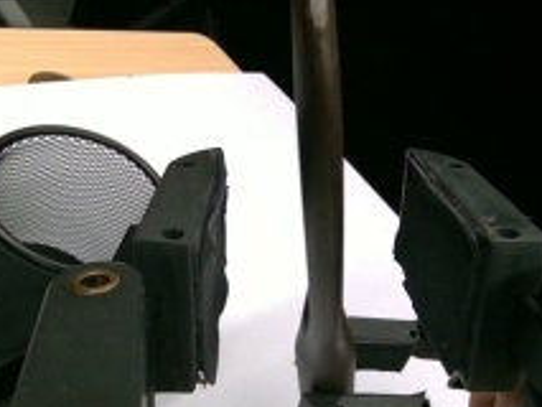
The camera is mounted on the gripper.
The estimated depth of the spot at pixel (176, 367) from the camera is 86 mm.
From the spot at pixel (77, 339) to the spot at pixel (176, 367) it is 25 mm.
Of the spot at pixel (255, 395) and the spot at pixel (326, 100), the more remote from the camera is the spot at pixel (255, 395).
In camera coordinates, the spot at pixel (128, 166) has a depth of 285 mm.
